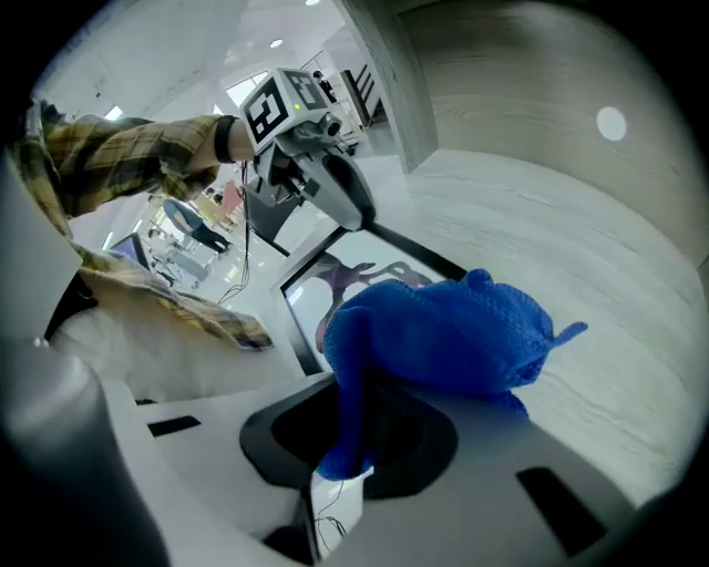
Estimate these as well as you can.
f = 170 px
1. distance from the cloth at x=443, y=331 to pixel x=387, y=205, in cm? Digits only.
19.5
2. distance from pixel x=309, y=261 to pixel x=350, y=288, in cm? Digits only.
7.7
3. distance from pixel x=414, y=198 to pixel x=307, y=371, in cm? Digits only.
24.1
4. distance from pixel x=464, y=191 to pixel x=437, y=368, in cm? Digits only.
22.2
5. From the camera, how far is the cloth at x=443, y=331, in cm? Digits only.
8.2
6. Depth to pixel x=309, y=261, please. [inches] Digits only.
8.2
